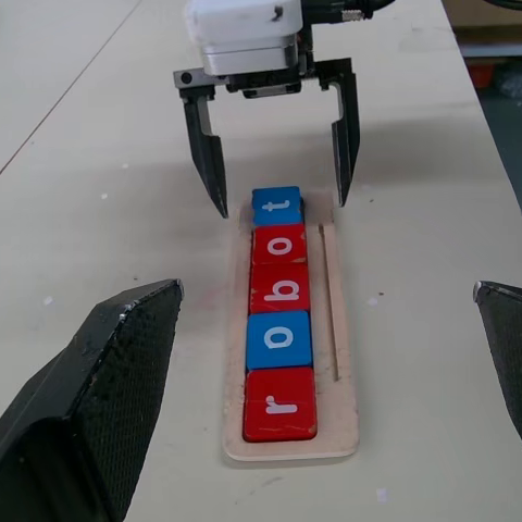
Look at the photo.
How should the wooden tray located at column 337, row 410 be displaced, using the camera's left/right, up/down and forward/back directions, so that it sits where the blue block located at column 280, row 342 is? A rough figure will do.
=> left 1 in, up 1 in and forward 1 in
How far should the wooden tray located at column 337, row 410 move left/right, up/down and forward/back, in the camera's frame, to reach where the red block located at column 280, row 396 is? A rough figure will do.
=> left 1 in, up 0 in and forward 0 in
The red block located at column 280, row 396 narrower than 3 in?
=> yes
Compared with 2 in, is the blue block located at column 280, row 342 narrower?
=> yes
